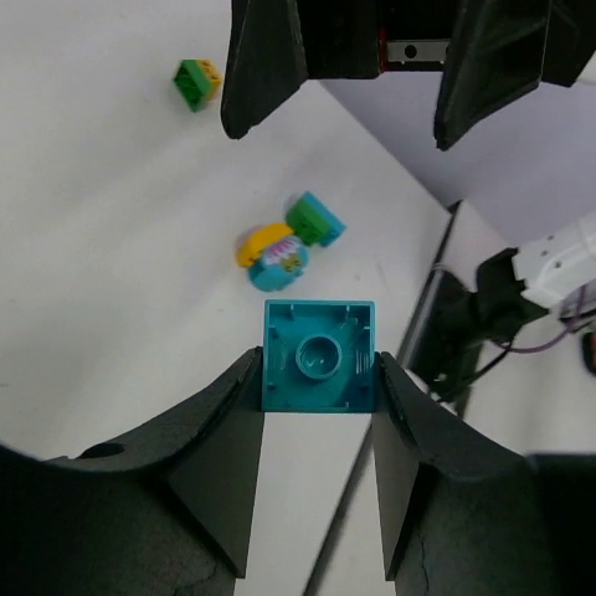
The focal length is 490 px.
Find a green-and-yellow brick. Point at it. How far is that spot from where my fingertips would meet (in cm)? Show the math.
Where the fingertips would meet: pixel (319, 358), depth ≈ 14.9 cm
Green-and-yellow brick: pixel (198, 80), depth ≈ 53.6 cm
Forward = object depth - fingertip depth = 53.6 - 14.9 = 38.7 cm
Right of the fingertips ≈ -15.0 cm
Down from the fingertips ≈ -26.3 cm
Total distance = √(forward² + right² + down²) = √(38.7² + (-15.0)² + (-26.3)²) = 49.1 cm
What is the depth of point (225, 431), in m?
0.092
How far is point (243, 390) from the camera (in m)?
0.110
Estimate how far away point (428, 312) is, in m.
0.642
